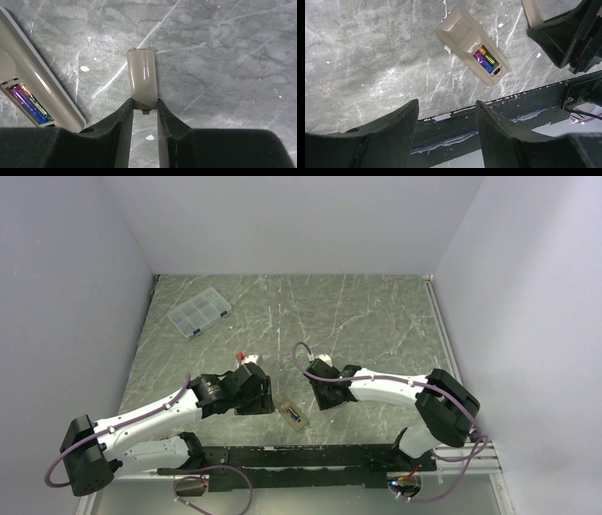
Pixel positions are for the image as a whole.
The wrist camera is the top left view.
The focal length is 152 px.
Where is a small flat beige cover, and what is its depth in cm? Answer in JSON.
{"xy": [142, 75], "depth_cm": 13.1}
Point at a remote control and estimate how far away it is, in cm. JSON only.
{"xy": [21, 66], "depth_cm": 12.2}
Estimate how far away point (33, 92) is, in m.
0.131
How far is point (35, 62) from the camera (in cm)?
12.7
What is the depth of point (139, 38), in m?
0.126
